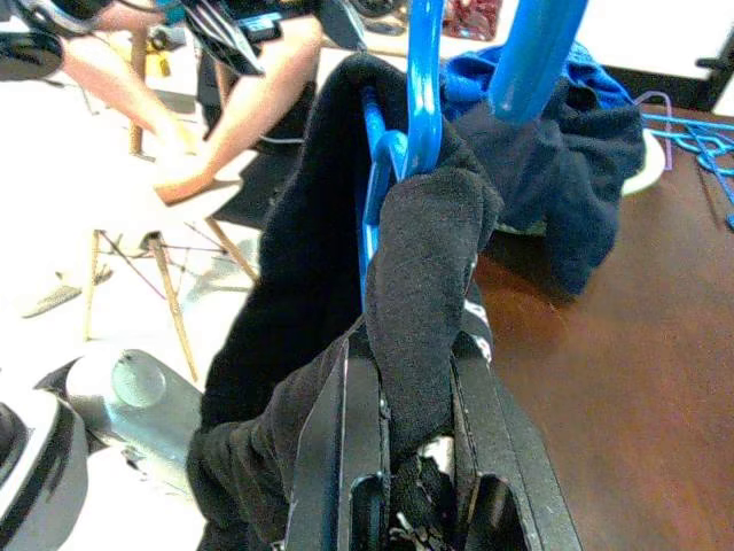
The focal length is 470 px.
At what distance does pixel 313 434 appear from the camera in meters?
0.069

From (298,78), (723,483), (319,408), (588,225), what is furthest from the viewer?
(298,78)

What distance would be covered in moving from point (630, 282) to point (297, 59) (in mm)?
796

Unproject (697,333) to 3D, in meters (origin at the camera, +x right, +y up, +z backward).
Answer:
(0.289, -0.057, -0.398)

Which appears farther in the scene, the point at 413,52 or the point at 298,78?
the point at 298,78

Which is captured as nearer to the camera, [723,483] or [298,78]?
[723,483]

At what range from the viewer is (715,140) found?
0.733 meters

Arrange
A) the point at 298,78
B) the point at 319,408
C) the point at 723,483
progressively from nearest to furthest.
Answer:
the point at 319,408 < the point at 723,483 < the point at 298,78

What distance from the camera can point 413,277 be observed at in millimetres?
80

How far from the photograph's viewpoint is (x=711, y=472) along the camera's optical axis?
29.2 centimetres

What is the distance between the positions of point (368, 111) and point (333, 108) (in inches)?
0.77

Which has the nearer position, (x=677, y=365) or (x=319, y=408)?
(x=319, y=408)

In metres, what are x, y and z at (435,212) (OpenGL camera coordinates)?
(0.013, 0.010, -0.085)

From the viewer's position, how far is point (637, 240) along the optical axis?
1.719 feet

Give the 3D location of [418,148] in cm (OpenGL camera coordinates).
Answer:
(1.0, 2.4, -9.1)

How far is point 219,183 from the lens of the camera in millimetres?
1169

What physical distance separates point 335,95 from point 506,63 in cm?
7.5

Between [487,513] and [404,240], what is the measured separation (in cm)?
4.5

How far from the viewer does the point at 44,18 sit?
31.9 cm

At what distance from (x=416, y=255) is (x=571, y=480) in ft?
0.903

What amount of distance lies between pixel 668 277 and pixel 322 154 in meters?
0.448

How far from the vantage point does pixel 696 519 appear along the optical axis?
269 mm

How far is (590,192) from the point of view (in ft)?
1.337
